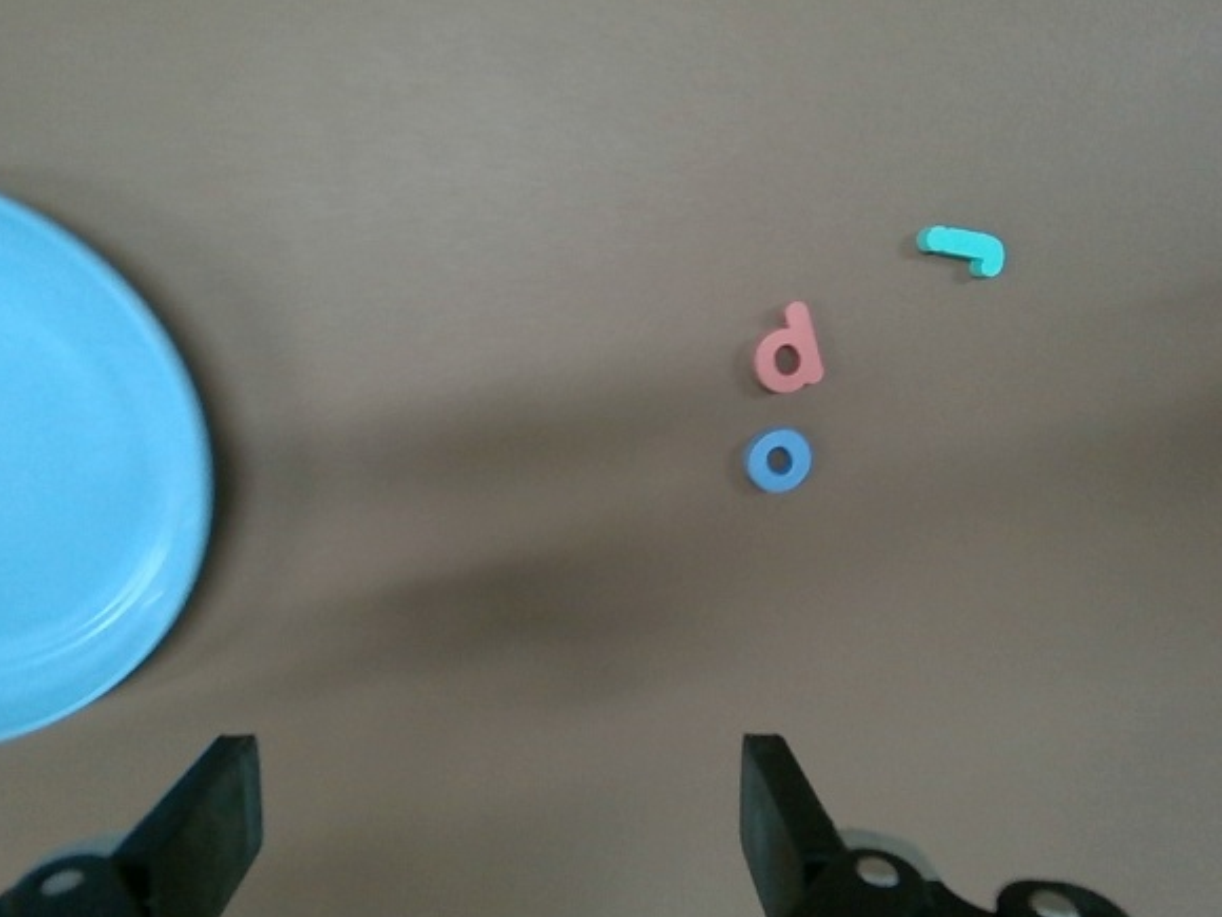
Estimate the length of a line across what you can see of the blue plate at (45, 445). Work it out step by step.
Physical span ≈ 17.6 cm
Edge pixels: (43, 220), (43, 724)
Span in the image = 724 − 220 = 504 px
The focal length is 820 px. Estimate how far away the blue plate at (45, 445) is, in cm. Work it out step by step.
Distance from the camera = focal length × physical span / span in the image = 820 × 17.6 / 504 = 28.6 cm
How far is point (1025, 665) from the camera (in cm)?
35.2
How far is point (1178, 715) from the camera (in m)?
0.365
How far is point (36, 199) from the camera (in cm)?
28.2
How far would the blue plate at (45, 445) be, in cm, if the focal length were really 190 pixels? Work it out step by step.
Distance from the camera = focal length × physical span / span in the image = 190 × 17.6 / 504 = 6.6 cm
